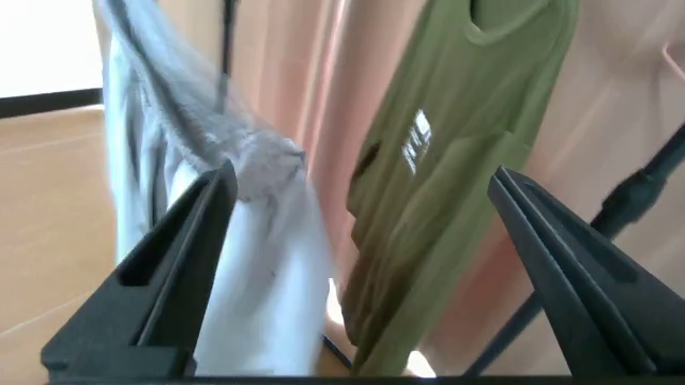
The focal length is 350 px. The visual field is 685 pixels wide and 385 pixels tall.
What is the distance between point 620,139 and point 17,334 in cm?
129.5

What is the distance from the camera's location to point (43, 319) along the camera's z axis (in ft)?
2.85

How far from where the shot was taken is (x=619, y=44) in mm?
429

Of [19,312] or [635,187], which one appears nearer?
[635,187]

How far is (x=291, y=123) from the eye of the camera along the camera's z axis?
86.8cm

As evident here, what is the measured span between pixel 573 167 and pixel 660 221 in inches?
5.41

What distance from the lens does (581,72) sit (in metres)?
0.46

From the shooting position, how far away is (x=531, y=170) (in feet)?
1.85

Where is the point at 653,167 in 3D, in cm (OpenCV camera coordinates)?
(27.5, -2.3, 29.9)

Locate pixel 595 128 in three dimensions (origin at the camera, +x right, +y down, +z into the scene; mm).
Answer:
(362, -91, 484)

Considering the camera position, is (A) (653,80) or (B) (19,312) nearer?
(A) (653,80)

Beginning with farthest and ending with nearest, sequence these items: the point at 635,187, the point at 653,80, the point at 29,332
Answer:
the point at 29,332 → the point at 653,80 → the point at 635,187

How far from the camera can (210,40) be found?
0.86 m

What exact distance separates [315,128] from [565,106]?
50.4cm

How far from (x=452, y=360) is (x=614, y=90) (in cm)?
69.1

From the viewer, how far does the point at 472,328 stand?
2.536ft

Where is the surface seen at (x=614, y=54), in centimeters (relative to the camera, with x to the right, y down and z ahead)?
(35.1, -17.8, 43.5)

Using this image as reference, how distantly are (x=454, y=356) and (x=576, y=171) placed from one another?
1.803ft

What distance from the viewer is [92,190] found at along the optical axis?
125.1cm

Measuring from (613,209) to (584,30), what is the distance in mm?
260

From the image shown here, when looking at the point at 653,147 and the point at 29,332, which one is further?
the point at 29,332

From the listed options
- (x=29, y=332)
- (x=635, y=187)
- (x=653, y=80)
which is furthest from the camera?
(x=29, y=332)

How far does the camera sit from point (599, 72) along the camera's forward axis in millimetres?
452
